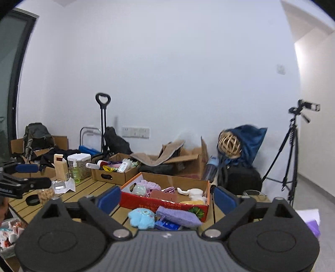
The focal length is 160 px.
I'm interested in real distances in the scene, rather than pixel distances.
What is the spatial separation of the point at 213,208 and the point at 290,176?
1078mm

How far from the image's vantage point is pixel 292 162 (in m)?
1.07

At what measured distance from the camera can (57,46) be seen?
1300 millimetres

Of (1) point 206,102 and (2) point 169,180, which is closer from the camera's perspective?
(2) point 169,180

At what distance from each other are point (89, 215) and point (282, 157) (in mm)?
1471

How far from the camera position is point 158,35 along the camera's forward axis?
3.658 ft

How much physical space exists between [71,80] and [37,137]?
728 millimetres

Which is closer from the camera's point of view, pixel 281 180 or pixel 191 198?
pixel 191 198

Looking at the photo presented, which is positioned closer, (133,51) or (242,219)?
(242,219)

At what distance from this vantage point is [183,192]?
2.190 feet

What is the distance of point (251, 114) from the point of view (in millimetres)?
1110

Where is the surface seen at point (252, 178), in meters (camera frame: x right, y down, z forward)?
(0.502, 0.163, 0.827)

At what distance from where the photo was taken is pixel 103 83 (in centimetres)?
129.7

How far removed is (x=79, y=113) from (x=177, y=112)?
100.4cm

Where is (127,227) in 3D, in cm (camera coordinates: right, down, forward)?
(-12.6, 24.0, 43.6)

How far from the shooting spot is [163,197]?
545mm

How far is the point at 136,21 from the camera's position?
1110 mm

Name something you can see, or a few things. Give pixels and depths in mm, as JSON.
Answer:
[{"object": "tan carton", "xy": [60, 167], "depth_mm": 685}, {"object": "green pump bottle", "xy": [75, 169], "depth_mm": 706}]
